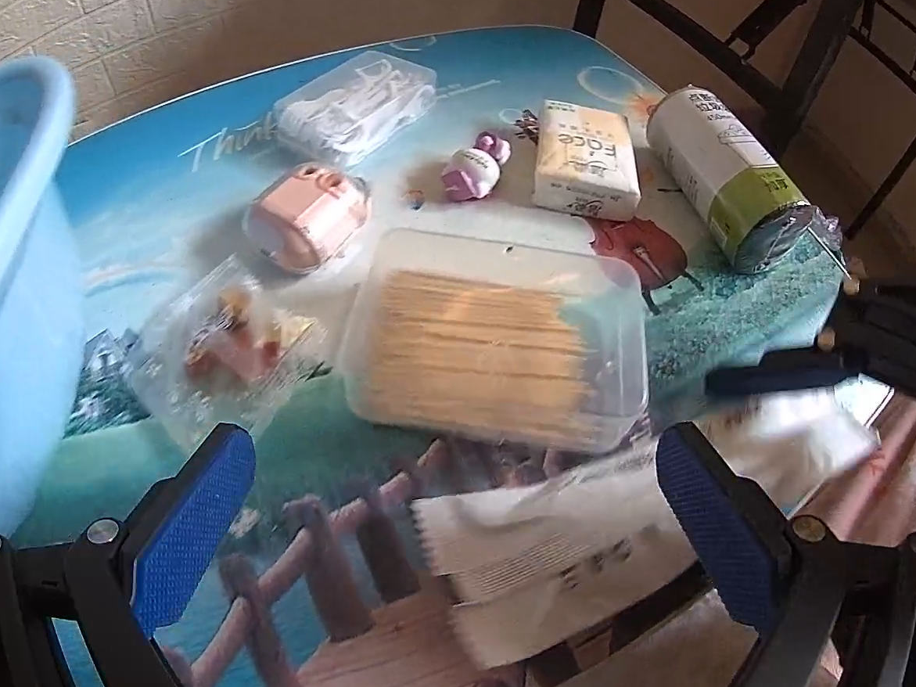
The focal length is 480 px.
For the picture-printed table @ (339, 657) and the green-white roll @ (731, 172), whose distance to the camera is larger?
the green-white roll

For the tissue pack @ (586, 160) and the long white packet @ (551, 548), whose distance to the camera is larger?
the tissue pack

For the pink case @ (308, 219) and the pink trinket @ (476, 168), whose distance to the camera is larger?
the pink trinket

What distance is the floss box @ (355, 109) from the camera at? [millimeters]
~225mm

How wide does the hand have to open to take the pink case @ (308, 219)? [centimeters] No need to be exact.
~5cm

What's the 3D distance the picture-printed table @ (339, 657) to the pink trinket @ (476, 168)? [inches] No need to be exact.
~8in

